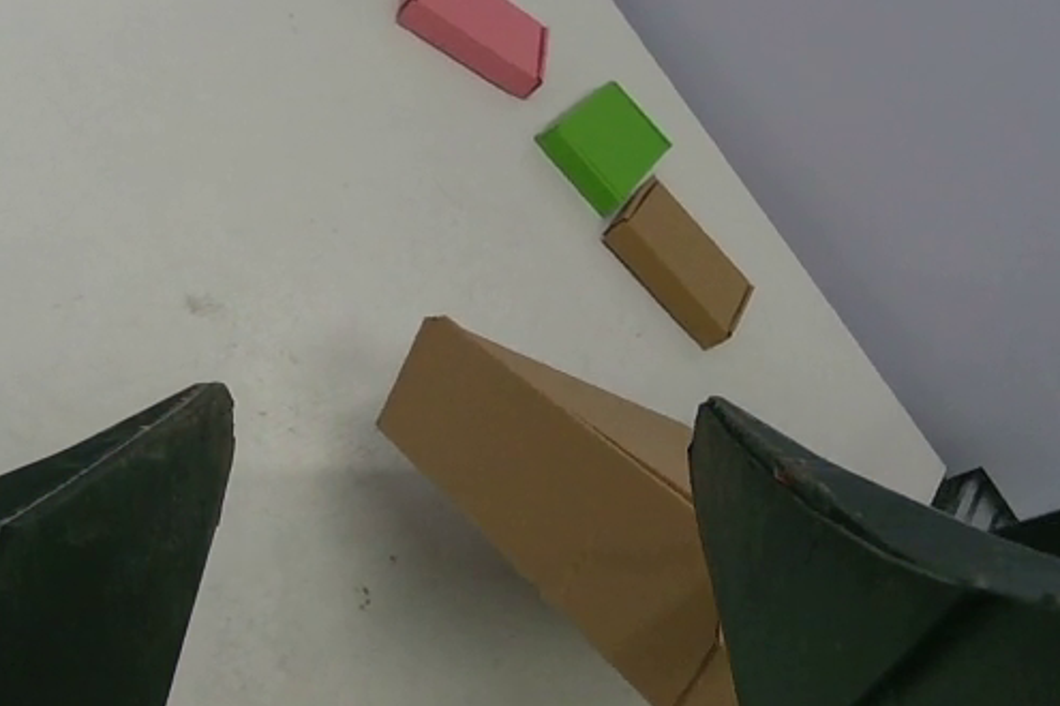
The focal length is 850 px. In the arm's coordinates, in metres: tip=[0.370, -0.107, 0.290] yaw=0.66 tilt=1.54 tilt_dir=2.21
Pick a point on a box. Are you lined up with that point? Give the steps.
Box: pixel (568, 473)
Going straight down, the gripper lands at: (91, 696)
Gap right in the image ≈ 0.109 m
Gap up in the image ≈ 0.060 m
Image right, in the arm's axes = (cos(yaw), sin(yaw)) = (cos(0.66), sin(0.66)) = (0.790, 0.613)
Image up, in the arm's axes = (-sin(yaw), cos(yaw)) = (-0.613, 0.790)
Move = gap right × image right + gap up × image up = 0.109 × (0.790, 0.613) + 0.060 × (-0.613, 0.790) = (0.049, 0.114) m
New position = tip + move = (0.370, -0.107) + (0.049, 0.114) = (0.419, 0.007) m
Distance to move = √(0.049² + 0.114²) = 0.124 m
Lined up (within 0.02 m)? 0.124 ≥ 0.02, so no
